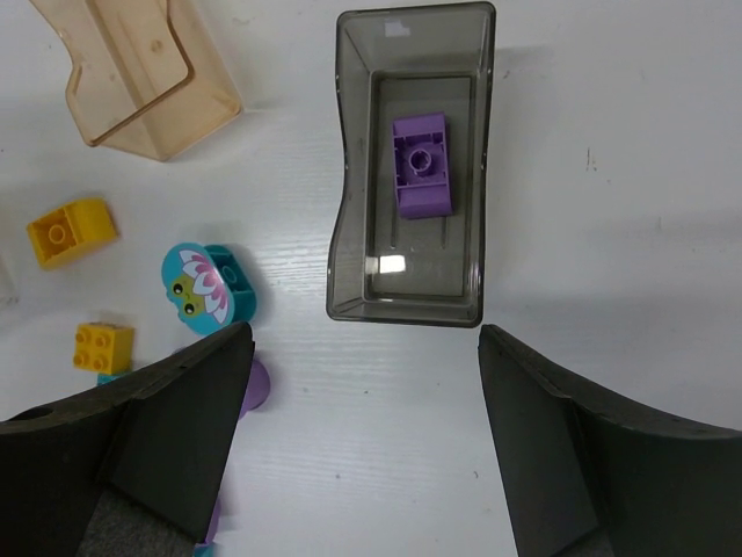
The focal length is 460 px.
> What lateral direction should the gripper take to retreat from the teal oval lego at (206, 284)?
right
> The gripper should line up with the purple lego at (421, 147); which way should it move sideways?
right
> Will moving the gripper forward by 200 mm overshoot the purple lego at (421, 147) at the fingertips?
Yes
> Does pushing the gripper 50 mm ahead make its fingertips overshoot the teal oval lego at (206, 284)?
No
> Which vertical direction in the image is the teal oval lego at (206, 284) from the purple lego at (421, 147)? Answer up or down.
down
